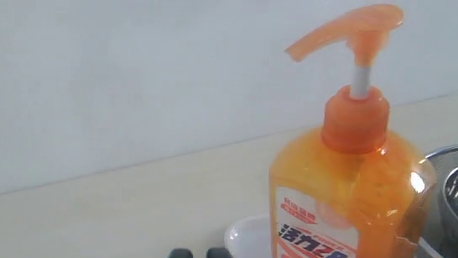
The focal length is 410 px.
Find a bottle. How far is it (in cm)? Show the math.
Pixel: (351, 186)
Endpoints: (270, 184), (434, 178)
Size in pixels = √((434 − 270)² + (184 − 178)²) = 164 px
Physical size ≈ 10.1 cm
Distance = focal length × physical size / size in pixels = 410 × 10.1 / 164 = 25.2 cm
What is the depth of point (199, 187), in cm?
60.0
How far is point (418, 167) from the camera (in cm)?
25.5
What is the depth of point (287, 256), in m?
0.313
